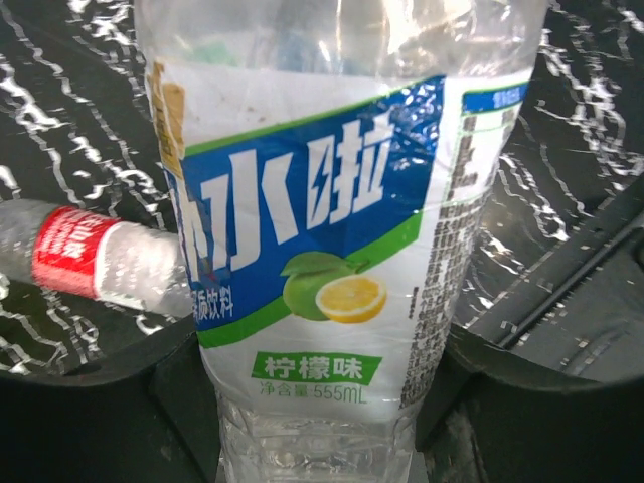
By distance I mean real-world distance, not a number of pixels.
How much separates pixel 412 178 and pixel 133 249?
28.4 cm

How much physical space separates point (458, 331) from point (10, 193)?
39.3cm

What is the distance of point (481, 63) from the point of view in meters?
0.052

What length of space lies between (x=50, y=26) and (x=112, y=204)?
0.175 metres

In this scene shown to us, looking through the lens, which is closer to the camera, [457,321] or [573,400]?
[573,400]

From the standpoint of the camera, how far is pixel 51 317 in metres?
0.331

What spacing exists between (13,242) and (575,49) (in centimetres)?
54.9

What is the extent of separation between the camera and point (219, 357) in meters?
0.082

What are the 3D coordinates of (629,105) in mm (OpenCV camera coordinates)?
(325, -149, 413)

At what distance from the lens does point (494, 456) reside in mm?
67

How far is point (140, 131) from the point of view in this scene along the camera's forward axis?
35.4 centimetres

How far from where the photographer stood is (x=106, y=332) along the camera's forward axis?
13.17 inches

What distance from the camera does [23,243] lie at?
280mm

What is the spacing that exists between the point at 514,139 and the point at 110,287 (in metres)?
0.392

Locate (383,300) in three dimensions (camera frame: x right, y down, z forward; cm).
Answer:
(1.1, 1.0, 7.0)

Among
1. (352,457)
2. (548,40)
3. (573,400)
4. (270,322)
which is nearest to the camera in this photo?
(573,400)

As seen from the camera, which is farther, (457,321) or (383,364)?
(457,321)

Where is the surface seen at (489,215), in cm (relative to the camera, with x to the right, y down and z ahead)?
(16.3, -2.9, 38.4)

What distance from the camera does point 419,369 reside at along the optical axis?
0.082 m

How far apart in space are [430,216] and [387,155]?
0.50 inches

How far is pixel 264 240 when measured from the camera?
0.212 feet

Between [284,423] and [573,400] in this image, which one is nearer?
[573,400]

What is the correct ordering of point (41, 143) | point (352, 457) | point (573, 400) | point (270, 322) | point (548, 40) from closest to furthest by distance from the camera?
point (573, 400)
point (270, 322)
point (352, 457)
point (41, 143)
point (548, 40)
